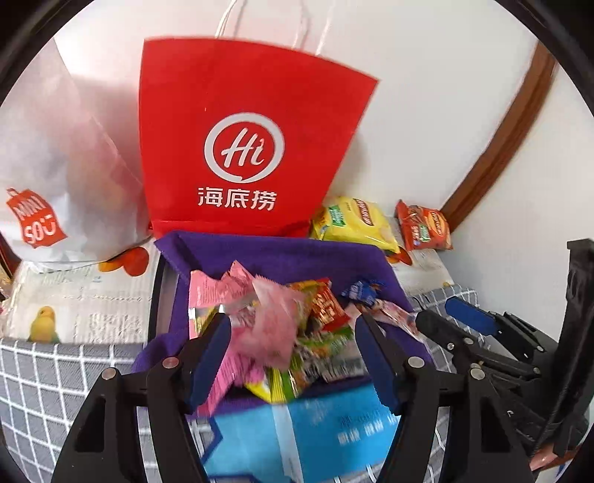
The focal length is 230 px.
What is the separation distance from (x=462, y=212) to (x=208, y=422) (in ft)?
2.361

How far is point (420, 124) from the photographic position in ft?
1.081

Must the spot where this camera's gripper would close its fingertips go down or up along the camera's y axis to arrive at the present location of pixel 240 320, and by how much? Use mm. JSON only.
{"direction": "down", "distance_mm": 20}

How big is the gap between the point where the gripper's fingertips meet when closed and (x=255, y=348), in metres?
0.065

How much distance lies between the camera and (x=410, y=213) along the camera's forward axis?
0.473 metres

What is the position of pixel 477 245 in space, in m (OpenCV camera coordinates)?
(0.510, -0.037, 0.480)

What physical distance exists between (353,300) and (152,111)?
33.6 centimetres

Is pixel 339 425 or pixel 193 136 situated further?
pixel 193 136

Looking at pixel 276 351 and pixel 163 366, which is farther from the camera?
pixel 276 351

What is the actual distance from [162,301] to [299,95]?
26.5cm

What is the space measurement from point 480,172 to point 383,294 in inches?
17.84

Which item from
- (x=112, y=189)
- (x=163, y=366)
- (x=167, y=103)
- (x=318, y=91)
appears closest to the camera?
(x=163, y=366)

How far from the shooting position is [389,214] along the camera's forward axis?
1.731ft

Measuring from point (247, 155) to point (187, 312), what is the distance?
7.27 inches

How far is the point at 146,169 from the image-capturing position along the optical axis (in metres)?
0.197

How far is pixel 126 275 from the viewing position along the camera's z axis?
0.246 m

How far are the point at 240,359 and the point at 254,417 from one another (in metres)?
0.088

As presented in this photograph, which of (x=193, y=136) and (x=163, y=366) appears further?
(x=193, y=136)

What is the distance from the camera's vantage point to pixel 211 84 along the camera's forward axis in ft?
0.491

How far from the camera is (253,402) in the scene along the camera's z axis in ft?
0.578

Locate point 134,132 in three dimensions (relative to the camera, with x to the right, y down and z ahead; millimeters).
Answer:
(-227, -179, 231)

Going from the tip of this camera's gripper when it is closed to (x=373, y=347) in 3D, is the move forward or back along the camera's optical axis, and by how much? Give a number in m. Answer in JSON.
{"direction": "back", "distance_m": 0.040}

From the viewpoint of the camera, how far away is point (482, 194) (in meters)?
0.443

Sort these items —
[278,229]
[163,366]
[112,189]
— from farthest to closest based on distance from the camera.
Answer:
[278,229] → [112,189] → [163,366]

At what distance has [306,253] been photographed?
1.105ft

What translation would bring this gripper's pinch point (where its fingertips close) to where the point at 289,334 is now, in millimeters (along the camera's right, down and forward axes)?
(-3, 31, 58)

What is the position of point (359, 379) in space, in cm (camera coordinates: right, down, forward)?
(7.4, 13.4, 22.1)
